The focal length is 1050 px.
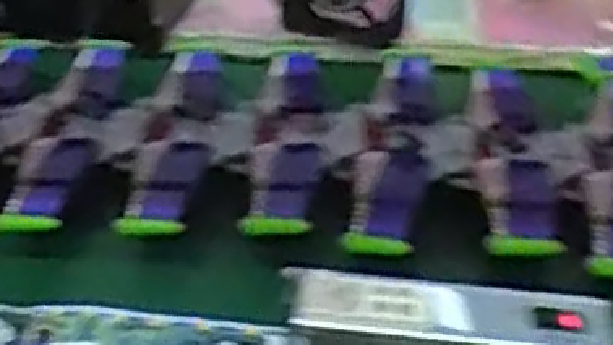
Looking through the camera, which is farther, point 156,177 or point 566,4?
point 566,4

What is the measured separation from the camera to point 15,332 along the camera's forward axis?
1.981ft

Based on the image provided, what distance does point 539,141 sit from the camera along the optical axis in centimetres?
77.9

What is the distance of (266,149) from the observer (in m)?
0.77

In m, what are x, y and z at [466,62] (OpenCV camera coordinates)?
(0.138, -0.096, 0.917)

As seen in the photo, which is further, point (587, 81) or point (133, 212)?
point (587, 81)

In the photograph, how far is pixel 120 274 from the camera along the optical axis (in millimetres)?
719

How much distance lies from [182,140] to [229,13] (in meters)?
0.31

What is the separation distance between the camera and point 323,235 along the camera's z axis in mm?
686

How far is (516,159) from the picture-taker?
29.78 inches

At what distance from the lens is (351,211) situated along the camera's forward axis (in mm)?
707

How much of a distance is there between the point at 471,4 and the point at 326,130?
0.37m

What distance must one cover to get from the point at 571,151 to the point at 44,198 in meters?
0.38

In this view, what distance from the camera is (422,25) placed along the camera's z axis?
96.9 cm

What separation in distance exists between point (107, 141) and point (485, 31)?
0.52 meters

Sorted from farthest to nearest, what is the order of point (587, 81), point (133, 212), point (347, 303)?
point (587, 81) > point (133, 212) > point (347, 303)

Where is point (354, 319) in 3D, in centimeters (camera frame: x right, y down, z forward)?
(1.8, 5.7, 40.6)

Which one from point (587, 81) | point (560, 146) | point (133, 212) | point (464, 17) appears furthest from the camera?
point (464, 17)

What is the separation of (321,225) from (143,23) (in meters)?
0.35

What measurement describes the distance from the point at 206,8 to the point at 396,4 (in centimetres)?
19.6

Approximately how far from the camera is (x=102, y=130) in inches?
30.80

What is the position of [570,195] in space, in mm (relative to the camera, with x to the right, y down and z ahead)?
(182, 15, 742)

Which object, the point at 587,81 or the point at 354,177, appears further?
the point at 587,81
